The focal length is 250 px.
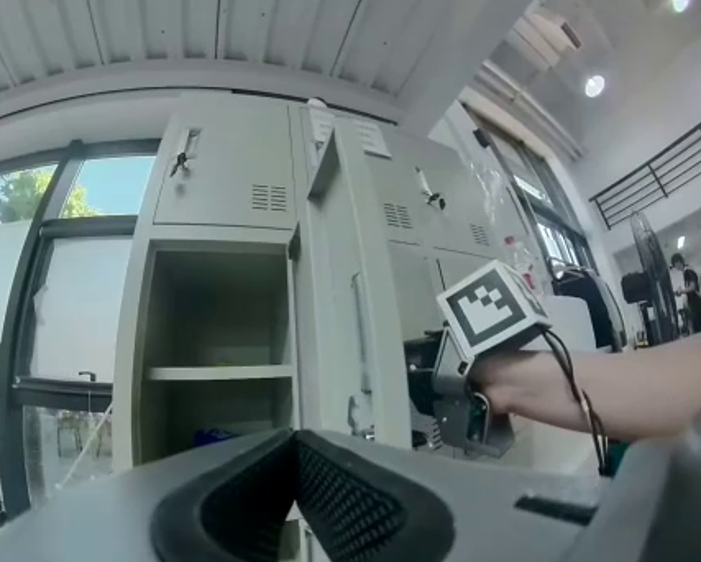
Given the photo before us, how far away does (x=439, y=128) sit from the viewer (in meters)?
2.038

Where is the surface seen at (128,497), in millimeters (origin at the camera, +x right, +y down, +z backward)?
(-55, 56, -33)

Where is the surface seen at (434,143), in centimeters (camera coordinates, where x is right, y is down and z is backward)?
(30.2, -47.5, -82.9)

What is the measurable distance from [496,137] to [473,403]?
511.1 centimetres

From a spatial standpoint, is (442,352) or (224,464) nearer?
(224,464)

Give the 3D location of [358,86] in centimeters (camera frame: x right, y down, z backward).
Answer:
(11.4, -135.4, -154.4)

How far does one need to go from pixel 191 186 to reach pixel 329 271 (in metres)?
0.339

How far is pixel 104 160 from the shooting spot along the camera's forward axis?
3.361 feet

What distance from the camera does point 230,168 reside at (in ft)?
1.460

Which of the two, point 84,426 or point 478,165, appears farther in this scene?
point 478,165

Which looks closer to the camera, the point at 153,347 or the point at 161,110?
the point at 153,347

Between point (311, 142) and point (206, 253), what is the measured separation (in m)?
0.376

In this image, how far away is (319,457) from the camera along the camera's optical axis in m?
0.079

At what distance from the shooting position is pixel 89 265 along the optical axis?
0.792 metres

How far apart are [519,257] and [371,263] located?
86.7 cm

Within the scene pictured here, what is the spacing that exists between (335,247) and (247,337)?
548 mm

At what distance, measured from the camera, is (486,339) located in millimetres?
190

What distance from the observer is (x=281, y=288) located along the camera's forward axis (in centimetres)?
57.1

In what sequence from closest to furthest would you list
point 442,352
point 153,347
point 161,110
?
1. point 442,352
2. point 153,347
3. point 161,110

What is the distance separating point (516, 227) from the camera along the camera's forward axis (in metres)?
0.976

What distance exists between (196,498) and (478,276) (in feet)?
0.778

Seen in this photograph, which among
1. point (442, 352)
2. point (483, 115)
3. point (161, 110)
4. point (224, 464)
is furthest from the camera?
point (483, 115)

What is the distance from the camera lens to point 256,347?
68.9cm
